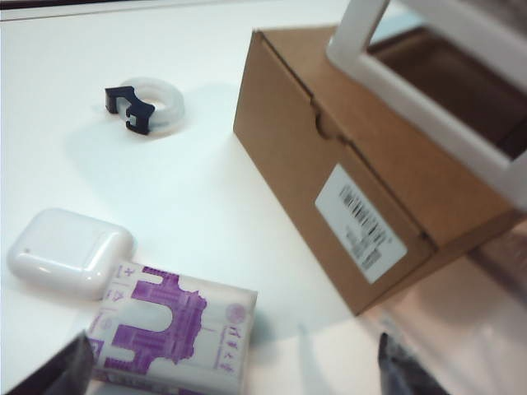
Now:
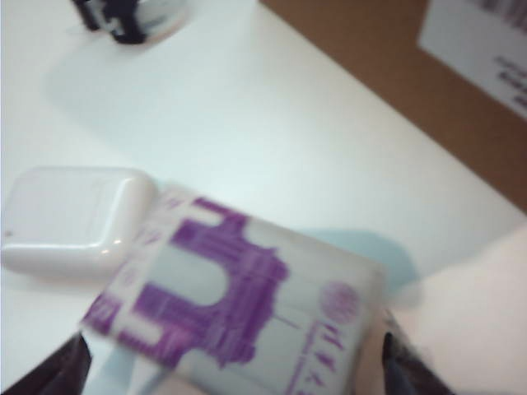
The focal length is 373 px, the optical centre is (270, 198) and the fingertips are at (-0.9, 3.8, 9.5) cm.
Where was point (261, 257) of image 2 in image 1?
[190, 297]
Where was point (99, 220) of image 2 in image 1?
[91, 256]
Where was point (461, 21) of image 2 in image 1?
[334, 203]
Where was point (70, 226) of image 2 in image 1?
[71, 255]
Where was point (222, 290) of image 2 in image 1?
[170, 319]
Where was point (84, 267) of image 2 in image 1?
[73, 286]
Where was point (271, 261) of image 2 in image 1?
[196, 298]
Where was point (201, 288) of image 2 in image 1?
[156, 321]
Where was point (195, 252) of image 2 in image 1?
[149, 300]
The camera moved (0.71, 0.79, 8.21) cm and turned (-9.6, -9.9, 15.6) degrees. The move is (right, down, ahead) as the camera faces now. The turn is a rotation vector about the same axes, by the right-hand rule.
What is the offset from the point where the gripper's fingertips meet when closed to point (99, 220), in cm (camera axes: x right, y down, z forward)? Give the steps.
In image 1: (91, 256)
Lens distortion: small
Corrected for the turn = (91, 256) rotated by (9.6, 9.9, -15.6) degrees = (179, 226)
Parallax in x = 179 − 99 = 80 px
Pixels from centre = 179 − 270 = -91 px
Depth = (focal length × move right − pixels from centre × move ahead) / parallax = (373 × 0.71 − (-91) × 8.21) / 80 = (264.83 − (-747.11)) / 80 = 1011.94 / 80 = 12.6 cm
Right of the camera = (x − centre x) × depth / focal length = (99 − 270) × 12.6 / 373 = -5.8 cm
Down from the camera = (y − centre y) × depth / focal length = (220 − 198) × 12.6 / 373 = 0.7 cm
From the fingertips = (right, down, depth) − fingertips = (-5.8, 0.7, 12.6) − (-0.9, 3.8, 9.5) = (-4.9, -3.1, 3.1) cm
Between the fingers? no
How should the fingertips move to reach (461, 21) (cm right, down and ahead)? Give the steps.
In image 1: (334, 203)
Lens distortion: small
Corrected for the turn = (334, 203) rotated by (9.6, 9.9, -15.6) degrees = (394, 112)
Parallax in y = 112 − 21 = 91 px
Pixels from centre = 112 − 198 = -86 px
Depth = (focal length × move down − pixels from centre × move ahead) / parallax = (373 × 0.79 − (-86) × 8.21) / 91 = (294.67 − (-706.06)) / 91 = 1000.73 / 91 = 11.0 cm
Right of the camera = (x − centre x) × depth / focal length = (461 − 270) × 11.0 / 373 = 5.6 cm
Down from the camera = (y − centre y) × depth / focal length = (21 − 198) × 11.0 / 373 = -5.2 cm
From the fingertips = (right, down, depth) − fingertips = (5.6, -5.2, 11.0) − (-0.9, 3.8, 9.5) = (6.5, -9.0, 1.5) cm
Between the fingers? no
